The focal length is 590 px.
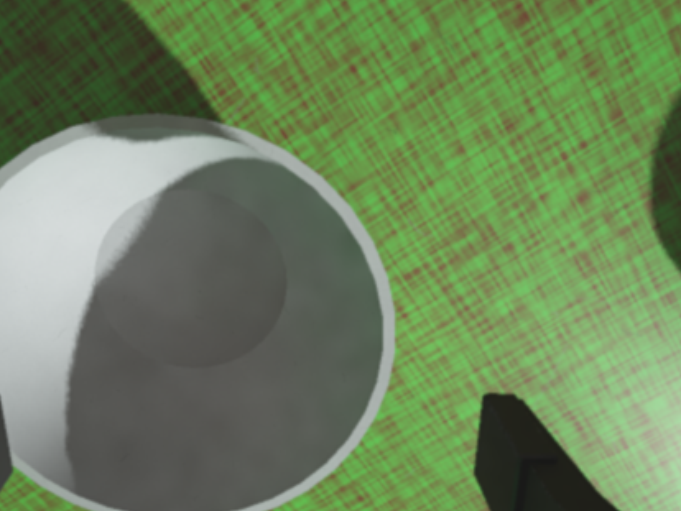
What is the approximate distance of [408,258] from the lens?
0.192 meters

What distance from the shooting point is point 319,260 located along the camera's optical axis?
0.172 meters

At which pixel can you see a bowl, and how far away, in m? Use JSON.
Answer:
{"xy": [168, 319], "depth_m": 0.186}

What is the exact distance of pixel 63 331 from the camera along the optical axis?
17.3 centimetres

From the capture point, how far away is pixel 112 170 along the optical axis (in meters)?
0.155

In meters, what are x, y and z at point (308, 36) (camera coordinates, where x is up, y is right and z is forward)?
(0.063, -0.010, 0.166)

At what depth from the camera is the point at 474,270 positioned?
7.69 inches

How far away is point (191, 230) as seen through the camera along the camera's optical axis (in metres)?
0.177

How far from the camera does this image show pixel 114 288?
18.0cm

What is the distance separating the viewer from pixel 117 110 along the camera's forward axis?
166mm

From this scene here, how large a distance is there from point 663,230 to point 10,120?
204mm

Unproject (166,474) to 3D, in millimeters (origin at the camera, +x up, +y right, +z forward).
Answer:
(-65, -52, 172)
